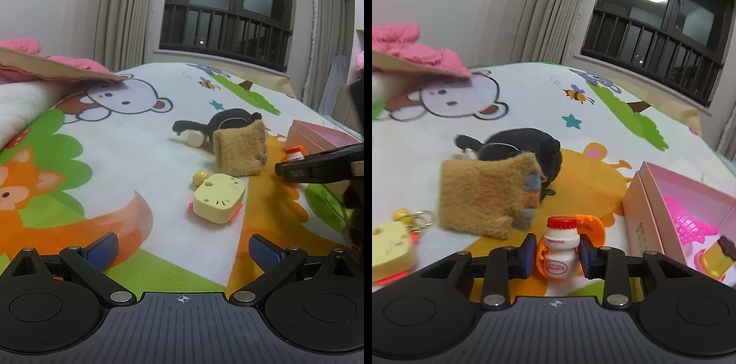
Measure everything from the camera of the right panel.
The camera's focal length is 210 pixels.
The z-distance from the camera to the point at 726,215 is 25cm.
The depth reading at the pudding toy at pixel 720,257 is 17cm.
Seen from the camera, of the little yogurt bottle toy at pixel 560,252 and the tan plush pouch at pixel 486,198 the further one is the tan plush pouch.
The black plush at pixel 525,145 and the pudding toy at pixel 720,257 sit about 24cm from each other.
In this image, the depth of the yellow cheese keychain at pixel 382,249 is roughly 10cm.
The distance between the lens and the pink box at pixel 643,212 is 20cm.
